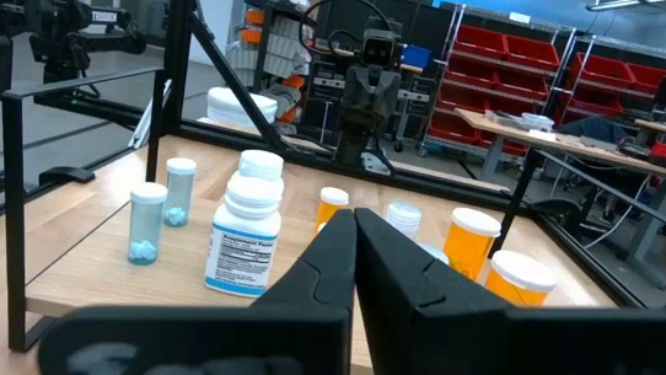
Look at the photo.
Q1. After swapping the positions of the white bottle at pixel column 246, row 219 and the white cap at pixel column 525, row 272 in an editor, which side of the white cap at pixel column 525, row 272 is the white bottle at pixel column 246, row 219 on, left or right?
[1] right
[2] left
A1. [1]

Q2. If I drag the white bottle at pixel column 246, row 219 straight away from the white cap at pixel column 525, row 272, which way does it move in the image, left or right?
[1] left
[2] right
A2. [1]

